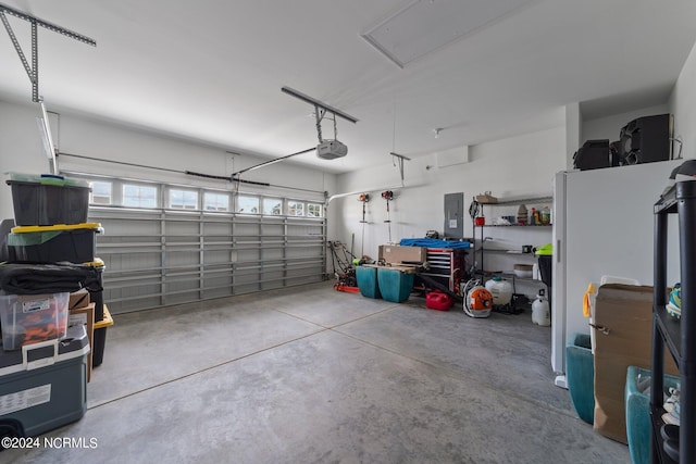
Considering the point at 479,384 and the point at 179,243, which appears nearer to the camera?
the point at 479,384

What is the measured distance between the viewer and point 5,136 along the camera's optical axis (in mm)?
3768

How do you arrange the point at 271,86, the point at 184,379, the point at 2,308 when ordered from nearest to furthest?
the point at 2,308
the point at 184,379
the point at 271,86

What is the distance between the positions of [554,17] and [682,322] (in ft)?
8.60

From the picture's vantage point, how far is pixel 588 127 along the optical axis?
4098mm

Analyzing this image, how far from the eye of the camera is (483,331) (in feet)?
12.1

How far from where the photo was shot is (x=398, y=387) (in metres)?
2.36

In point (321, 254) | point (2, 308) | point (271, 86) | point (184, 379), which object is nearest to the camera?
point (2, 308)

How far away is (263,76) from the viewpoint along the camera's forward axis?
3078mm

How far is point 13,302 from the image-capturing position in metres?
1.72

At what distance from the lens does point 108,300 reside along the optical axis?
14.5ft

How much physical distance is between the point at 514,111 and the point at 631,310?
327 centimetres

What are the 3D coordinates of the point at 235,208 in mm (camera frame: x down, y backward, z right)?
(-542, -6137, -2551)

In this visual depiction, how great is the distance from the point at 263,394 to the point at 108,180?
4690 millimetres

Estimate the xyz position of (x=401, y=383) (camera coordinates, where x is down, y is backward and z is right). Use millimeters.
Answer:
(1356, -2430, 483)

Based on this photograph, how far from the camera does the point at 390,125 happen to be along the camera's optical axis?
4.50 m

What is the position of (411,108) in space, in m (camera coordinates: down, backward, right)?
(-1.76, -3.85, 0.90)

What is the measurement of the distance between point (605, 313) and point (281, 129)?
15.3ft

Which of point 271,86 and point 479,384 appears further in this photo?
point 271,86

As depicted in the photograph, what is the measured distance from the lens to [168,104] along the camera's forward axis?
379 centimetres

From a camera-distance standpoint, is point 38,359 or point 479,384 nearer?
point 38,359

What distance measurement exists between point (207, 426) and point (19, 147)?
16.2 ft

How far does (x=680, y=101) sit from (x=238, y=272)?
23.6ft
